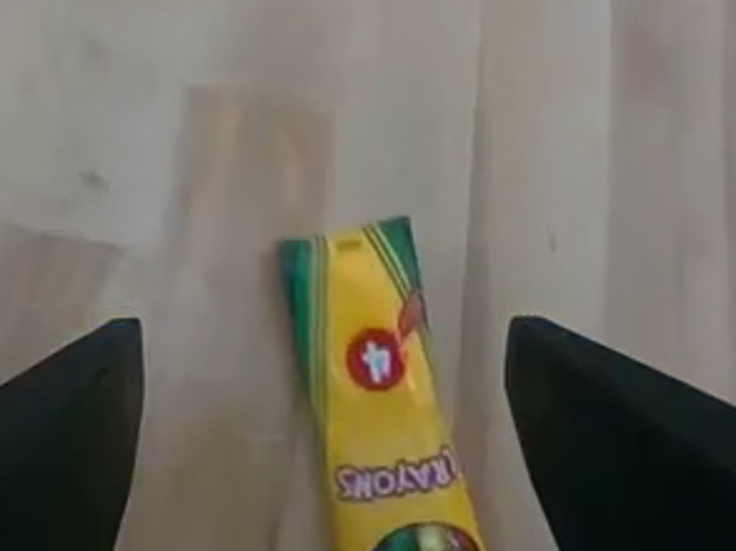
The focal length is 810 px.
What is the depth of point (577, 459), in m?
0.088
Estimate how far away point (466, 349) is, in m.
0.227
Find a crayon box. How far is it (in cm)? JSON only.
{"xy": [389, 424], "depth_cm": 19.5}
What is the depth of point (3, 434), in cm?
7.1
